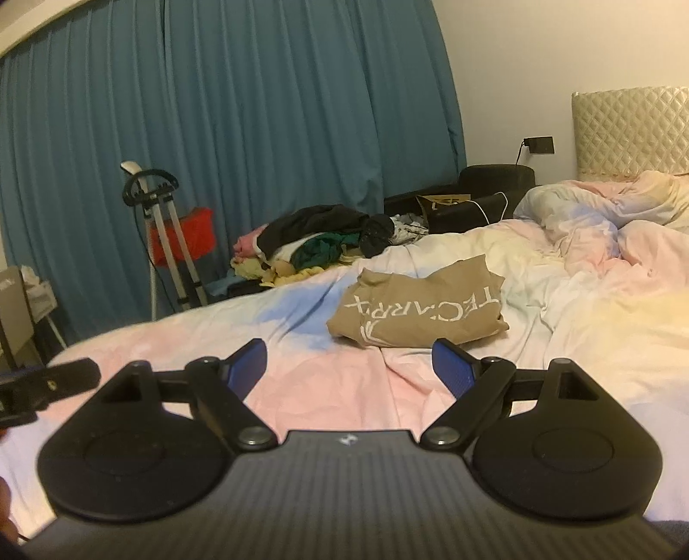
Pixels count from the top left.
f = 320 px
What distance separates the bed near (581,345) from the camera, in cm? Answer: Roughly 35.4 centimeters
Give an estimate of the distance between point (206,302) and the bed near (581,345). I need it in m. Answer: Roughly 1.381 meters
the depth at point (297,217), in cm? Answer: Roughly 133.3 centimeters
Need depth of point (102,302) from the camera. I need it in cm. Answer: Roughly 144.6 centimeters
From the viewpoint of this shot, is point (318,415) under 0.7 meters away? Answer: Yes
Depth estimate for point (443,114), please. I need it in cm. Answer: Roughly 178.3 centimeters
